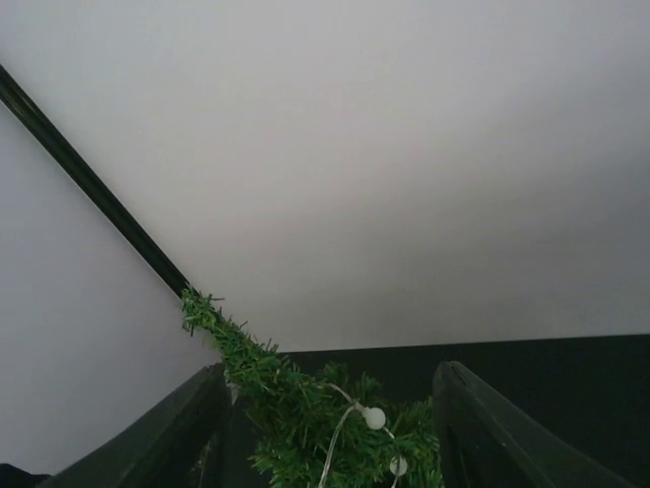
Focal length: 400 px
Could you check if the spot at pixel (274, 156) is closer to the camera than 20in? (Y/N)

N

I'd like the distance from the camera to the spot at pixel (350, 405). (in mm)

around 313mm

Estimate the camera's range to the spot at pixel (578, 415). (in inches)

around 22.0in

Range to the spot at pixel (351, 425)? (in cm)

around 30.6cm

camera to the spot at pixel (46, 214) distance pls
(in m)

around 0.713m

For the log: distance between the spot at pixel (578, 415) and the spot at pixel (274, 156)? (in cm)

around 57.9cm

